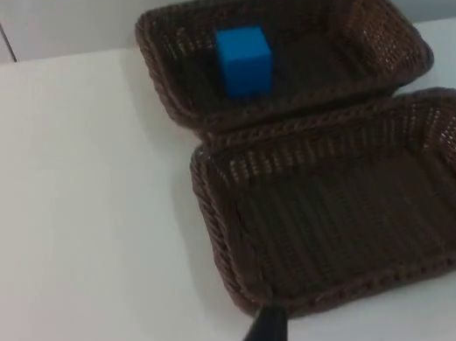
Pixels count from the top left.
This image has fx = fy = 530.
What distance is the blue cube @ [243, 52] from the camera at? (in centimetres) Close to 56.5 cm.
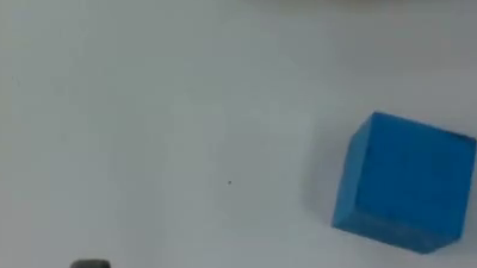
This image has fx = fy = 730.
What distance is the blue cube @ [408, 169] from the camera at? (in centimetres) Close to 34.4 cm.
